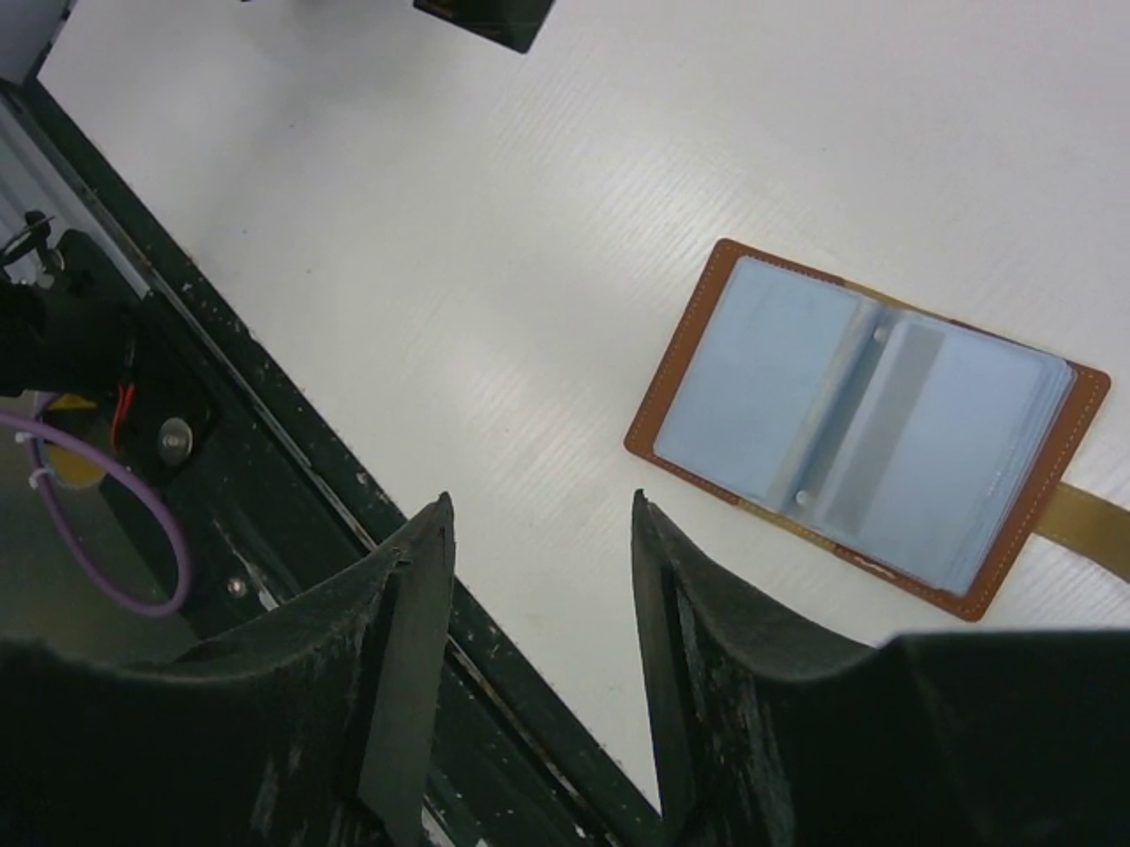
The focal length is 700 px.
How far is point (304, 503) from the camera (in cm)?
39.3
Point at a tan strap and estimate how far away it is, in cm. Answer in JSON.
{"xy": [1081, 521], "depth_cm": 25.1}
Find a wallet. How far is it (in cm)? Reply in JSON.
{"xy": [896, 433], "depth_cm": 26.7}
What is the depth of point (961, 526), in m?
0.261
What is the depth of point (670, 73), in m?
0.322
